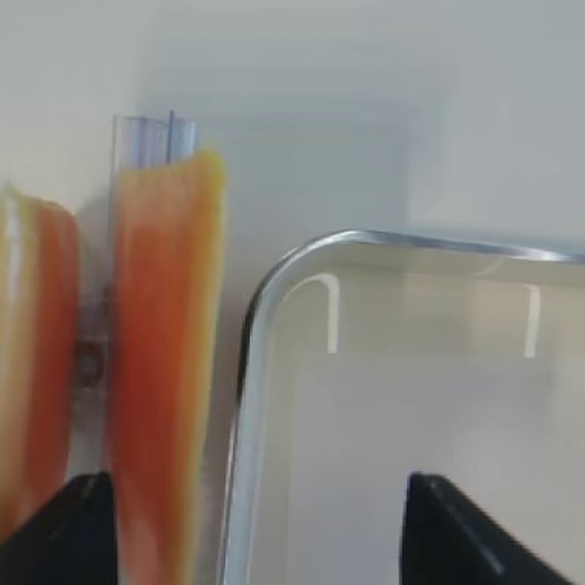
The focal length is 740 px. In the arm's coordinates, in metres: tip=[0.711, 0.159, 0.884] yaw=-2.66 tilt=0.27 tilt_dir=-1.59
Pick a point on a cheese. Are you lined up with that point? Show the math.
Cheese: at (166, 383)
Spot straight below the gripper: (213, 384)
Gap right in the picture ≈ -0.015 m
Gap up in the picture ≈ 0.019 m
Picture right, in the arm's axes = (cos(yaw), sin(yaw)) = (cos(-2.66), sin(-2.66)) = (-0.886, -0.463)
Picture up, in the arm's axes = (-sin(yaw), cos(yaw)) = (0.463, -0.886)
Move = gap right * picture right + gap up * picture up = -0.015 * (-0.886, -0.463) + 0.019 * (0.463, -0.886) = (0.022, -0.010) m
New position = tip + move = (0.711, 0.159) + (0.022, -0.010) = (0.733, 0.149) m
Length of the move = sqrt(0.022^2 + (-0.010)^2) = 0.024 m
Lined up (within 0.02 m)? 0.024 >= 0.02, so no
